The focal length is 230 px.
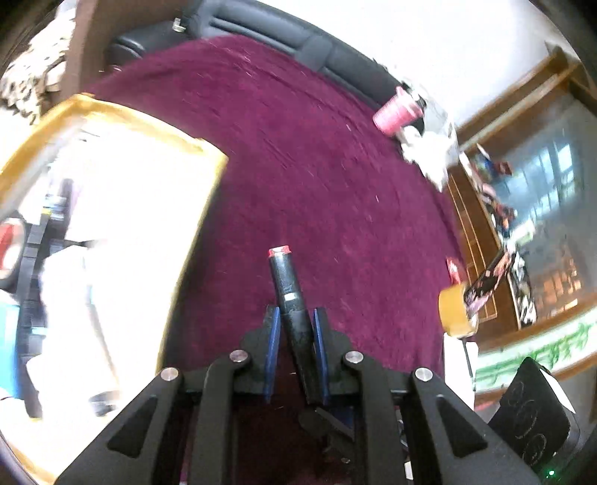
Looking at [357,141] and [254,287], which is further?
[357,141]

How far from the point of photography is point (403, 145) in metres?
0.600

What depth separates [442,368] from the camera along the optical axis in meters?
0.290

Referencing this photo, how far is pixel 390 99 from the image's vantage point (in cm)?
125.0

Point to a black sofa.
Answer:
[298, 44]

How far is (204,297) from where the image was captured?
16.4 cm

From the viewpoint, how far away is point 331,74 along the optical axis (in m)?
1.117

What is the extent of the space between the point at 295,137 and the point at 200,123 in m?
0.147

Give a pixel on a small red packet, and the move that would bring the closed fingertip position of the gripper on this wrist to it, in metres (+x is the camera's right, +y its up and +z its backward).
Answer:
(453, 270), offset (0.355, -0.008, -0.302)

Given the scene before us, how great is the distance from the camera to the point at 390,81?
45.98 inches

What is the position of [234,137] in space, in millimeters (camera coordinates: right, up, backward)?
(-77, 142, -253)

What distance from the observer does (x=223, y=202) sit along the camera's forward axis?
0.209 meters

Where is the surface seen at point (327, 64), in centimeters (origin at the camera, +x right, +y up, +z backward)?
(18.9, 115.2, -106.1)

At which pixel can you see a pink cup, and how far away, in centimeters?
(395, 110), 51.0 centimeters

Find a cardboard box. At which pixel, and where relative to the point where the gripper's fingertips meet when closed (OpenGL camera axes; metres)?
(111, 208), offset (-0.129, 0.065, 0.010)

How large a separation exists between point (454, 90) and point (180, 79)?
196.5 cm

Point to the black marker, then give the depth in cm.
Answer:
(289, 294), 12.9 cm

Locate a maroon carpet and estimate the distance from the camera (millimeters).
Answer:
(317,168), 314 millimeters

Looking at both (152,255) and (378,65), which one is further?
(378,65)

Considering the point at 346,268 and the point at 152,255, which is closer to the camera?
the point at 152,255

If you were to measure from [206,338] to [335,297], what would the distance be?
0.136 meters

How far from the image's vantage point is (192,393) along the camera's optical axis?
61mm

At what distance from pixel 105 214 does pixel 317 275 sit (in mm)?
199
